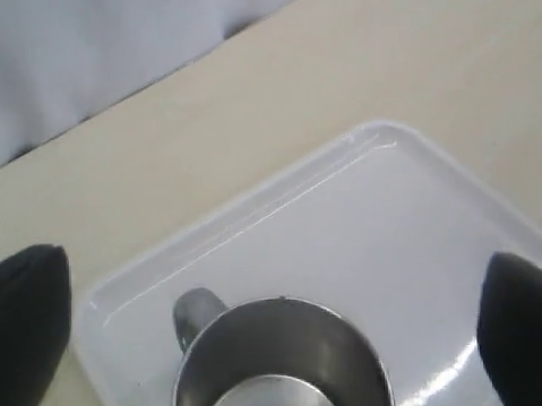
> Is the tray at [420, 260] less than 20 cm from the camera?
nope
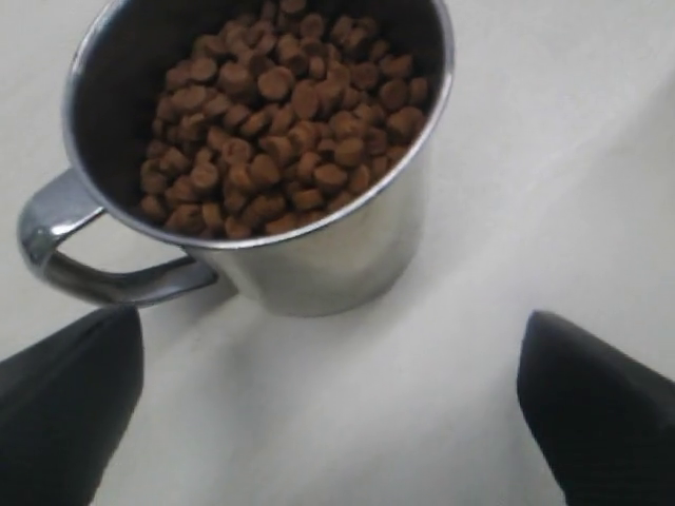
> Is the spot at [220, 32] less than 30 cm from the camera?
yep
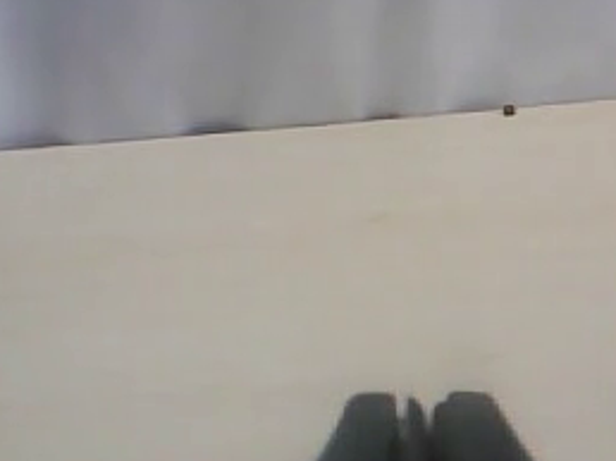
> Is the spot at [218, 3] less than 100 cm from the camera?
yep
